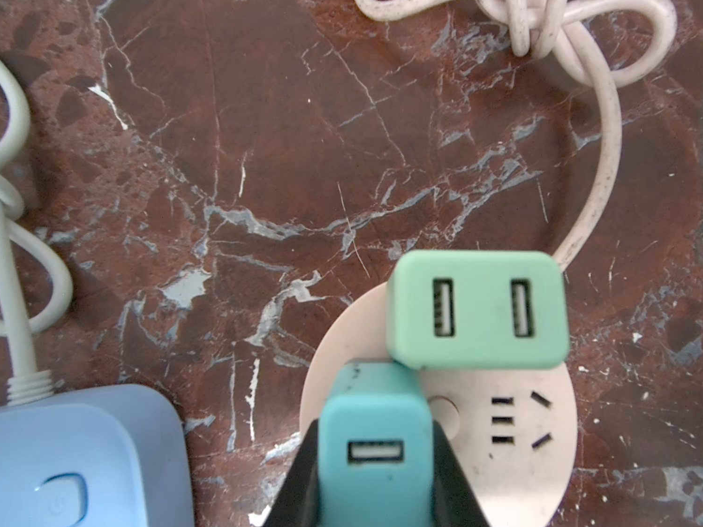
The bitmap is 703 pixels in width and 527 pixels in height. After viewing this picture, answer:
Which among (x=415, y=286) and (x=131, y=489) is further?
(x=131, y=489)

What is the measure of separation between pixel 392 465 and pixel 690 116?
0.681 feet

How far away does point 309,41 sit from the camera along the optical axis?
159 mm

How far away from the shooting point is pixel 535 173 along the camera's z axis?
5.69 inches

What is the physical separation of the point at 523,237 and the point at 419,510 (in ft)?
0.388

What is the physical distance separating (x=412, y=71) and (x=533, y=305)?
0.130 meters

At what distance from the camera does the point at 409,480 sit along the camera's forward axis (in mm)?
68

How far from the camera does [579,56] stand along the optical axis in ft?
0.420

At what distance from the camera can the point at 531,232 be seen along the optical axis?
0.142 meters

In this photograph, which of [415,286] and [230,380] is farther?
[230,380]

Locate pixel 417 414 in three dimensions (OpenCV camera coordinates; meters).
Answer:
(0.015, 0.032, 0.070)

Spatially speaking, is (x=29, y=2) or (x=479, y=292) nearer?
(x=479, y=292)

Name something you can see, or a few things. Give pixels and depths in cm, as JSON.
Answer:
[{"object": "round beige socket", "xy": [510, 468], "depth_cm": 10.8}, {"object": "teal plug", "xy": [374, 420], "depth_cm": 7.1}, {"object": "blue power strip", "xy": [56, 468], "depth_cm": 11.9}, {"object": "light green plug", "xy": [475, 313], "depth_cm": 6.9}]

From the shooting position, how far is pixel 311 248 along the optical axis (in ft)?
0.493

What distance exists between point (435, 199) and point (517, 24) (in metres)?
0.075

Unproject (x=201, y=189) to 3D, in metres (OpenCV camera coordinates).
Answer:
(-0.069, -0.033, 0.157)

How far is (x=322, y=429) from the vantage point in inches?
2.82

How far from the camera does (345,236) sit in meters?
0.149
